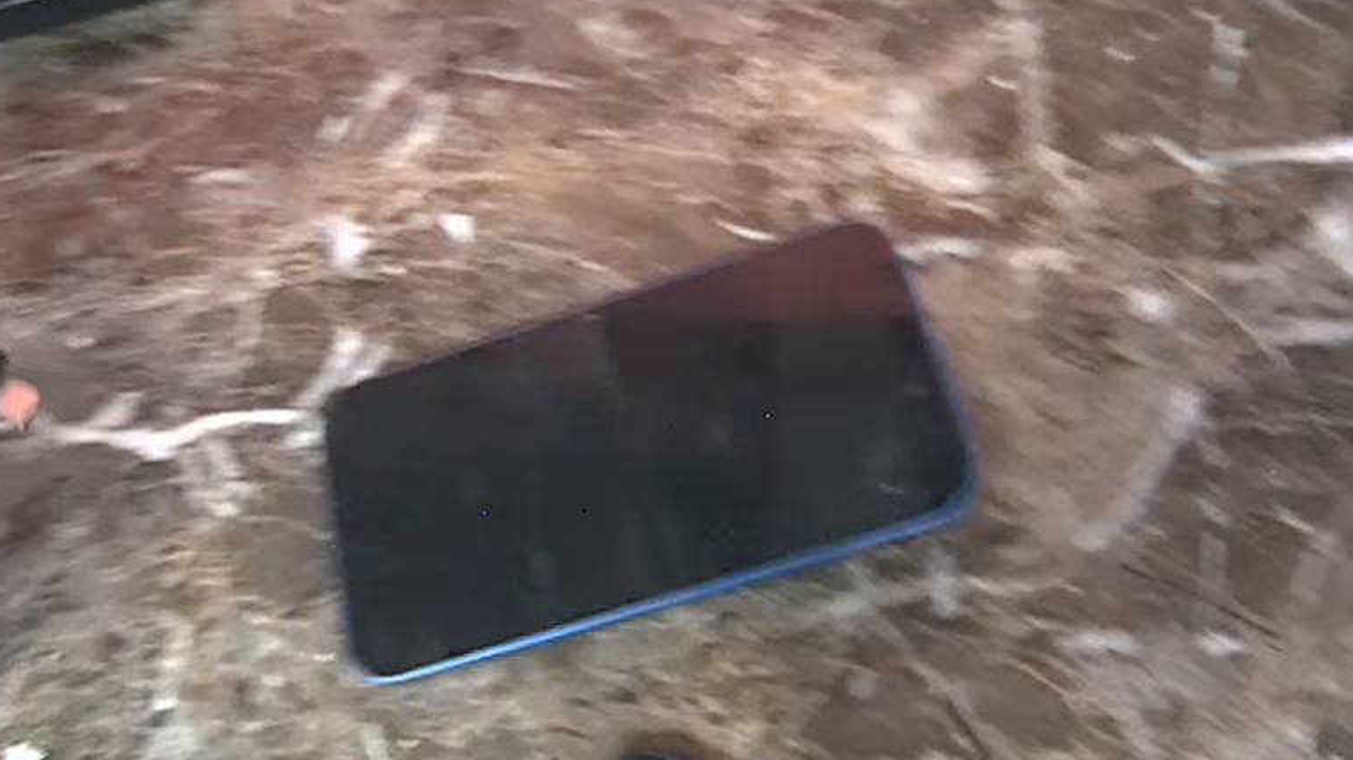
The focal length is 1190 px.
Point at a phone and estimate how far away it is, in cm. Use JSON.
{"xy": [663, 450], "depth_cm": 27.3}
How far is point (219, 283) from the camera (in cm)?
32.8
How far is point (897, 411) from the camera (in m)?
0.264
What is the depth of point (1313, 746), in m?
0.233
